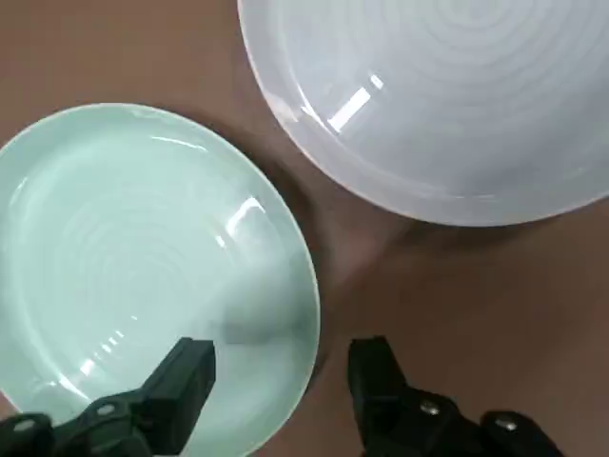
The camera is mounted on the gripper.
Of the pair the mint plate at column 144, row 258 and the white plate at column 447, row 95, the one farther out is the mint plate.
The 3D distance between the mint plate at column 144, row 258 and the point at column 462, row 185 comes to 0.158 meters.
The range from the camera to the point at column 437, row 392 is 0.177 meters.
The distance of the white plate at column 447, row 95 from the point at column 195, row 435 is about 0.211 meters.
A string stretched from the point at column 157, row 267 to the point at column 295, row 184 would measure 0.084 meters.
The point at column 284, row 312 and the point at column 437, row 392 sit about 0.083 meters from each other.
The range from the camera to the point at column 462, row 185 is 0.156 meters.
